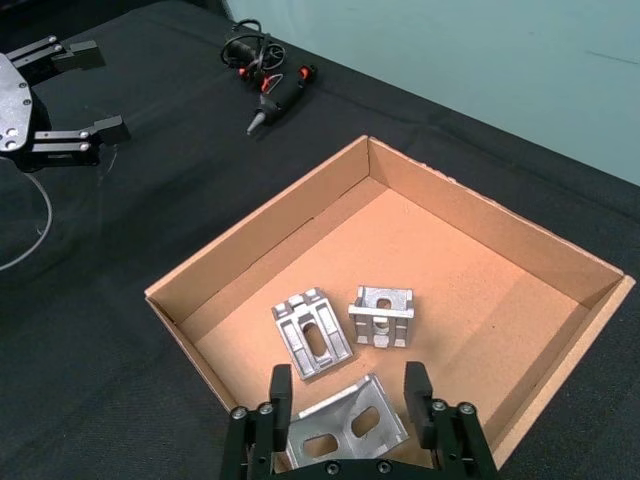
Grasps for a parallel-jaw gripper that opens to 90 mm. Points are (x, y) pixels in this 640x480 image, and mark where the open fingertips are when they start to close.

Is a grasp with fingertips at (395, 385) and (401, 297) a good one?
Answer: Yes

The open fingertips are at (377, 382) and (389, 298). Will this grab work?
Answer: Yes

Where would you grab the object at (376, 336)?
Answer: [[337, 325], [424, 348]]

